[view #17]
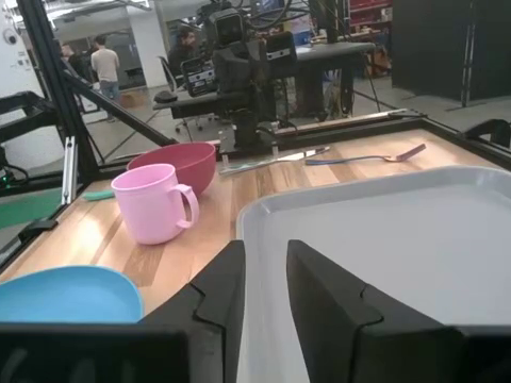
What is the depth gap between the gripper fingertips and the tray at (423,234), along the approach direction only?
24.7 centimetres
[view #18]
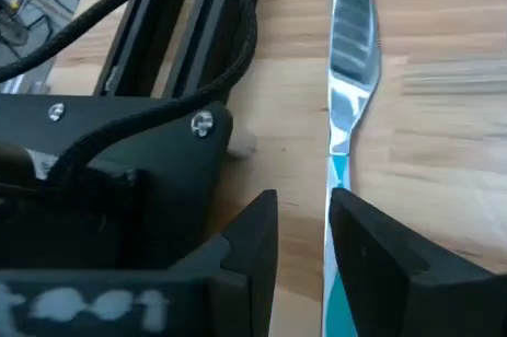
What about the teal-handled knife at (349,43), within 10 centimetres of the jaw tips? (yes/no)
yes
